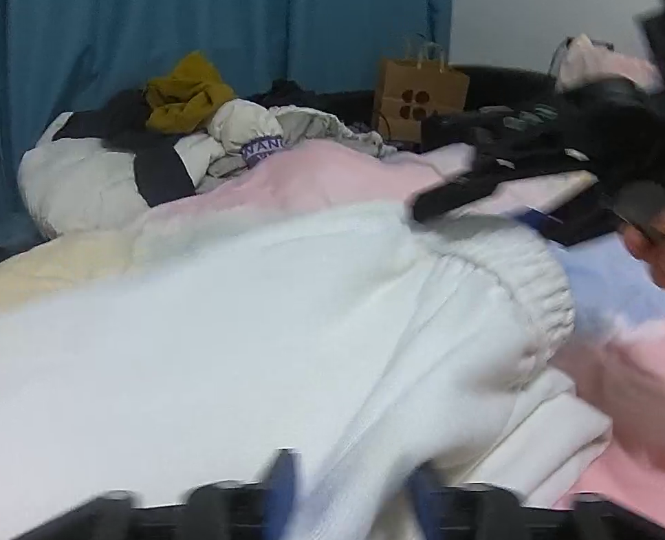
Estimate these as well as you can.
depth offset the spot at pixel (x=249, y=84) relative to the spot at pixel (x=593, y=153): 142.7 centimeters
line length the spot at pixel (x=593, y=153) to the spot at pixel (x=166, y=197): 94.3 centimeters
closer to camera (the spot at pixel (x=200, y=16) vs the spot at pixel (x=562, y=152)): the spot at pixel (x=562, y=152)
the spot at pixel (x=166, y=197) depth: 104.0 centimeters
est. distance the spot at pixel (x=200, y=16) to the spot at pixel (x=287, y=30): 31.9 centimeters
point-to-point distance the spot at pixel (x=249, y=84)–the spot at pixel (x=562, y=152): 157.7 centimeters
